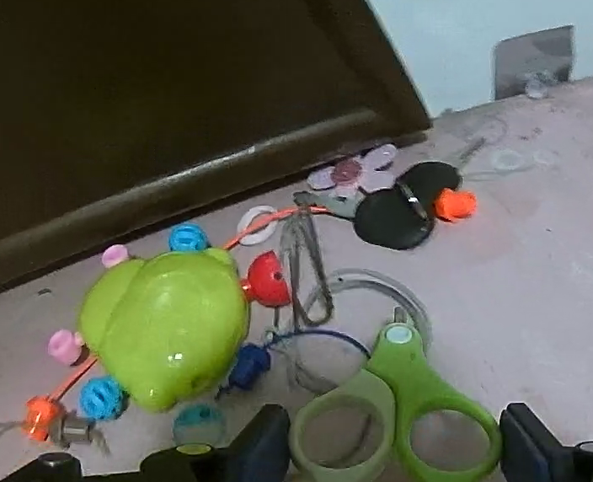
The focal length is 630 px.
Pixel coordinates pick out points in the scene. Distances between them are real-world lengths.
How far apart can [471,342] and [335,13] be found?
5.55 inches

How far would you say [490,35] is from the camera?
311 mm

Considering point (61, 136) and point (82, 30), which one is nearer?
point (82, 30)

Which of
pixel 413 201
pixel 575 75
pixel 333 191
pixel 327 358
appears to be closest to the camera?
pixel 327 358

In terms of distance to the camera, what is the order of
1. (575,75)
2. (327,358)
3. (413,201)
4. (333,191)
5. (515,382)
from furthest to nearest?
(575,75) → (333,191) → (413,201) → (327,358) → (515,382)

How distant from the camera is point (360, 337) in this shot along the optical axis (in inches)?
9.01

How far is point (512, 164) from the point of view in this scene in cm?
28.7

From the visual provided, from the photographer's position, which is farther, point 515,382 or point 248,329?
point 248,329

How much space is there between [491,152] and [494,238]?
0.06 metres

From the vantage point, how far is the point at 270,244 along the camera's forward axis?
0.905 ft

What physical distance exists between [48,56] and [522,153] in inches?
8.61

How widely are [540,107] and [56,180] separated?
0.812ft

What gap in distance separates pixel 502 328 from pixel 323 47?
0.441 ft

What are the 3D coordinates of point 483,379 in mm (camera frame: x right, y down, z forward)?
(63, 48, 206)

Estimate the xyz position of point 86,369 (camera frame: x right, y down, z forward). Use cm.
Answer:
(-8.4, 5.0, 23.7)

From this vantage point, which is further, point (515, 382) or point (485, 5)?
point (485, 5)

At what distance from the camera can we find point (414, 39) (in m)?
0.30

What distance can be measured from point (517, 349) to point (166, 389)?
4.92 inches

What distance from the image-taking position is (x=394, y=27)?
0.959 ft

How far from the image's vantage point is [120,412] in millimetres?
223

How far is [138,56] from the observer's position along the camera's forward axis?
23.3 cm

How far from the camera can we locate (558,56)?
0.33 meters

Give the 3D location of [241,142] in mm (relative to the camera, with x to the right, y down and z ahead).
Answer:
(-25, -43, 274)
